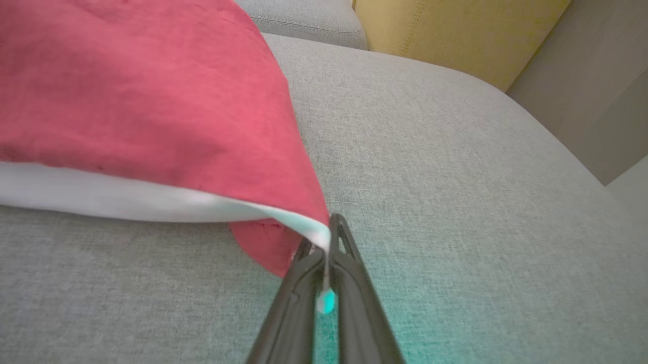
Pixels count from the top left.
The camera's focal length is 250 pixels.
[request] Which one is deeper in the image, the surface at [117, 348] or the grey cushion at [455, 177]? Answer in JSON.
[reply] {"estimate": "grey cushion at [455, 177]"}
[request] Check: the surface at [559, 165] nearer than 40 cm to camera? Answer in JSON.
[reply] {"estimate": true}
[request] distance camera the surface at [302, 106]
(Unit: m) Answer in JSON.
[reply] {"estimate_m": 0.19}
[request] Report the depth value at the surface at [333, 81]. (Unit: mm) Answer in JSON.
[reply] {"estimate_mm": 225}
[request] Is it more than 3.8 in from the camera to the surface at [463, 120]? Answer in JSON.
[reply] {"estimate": true}
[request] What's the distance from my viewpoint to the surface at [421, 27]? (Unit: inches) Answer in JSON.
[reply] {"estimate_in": 18}
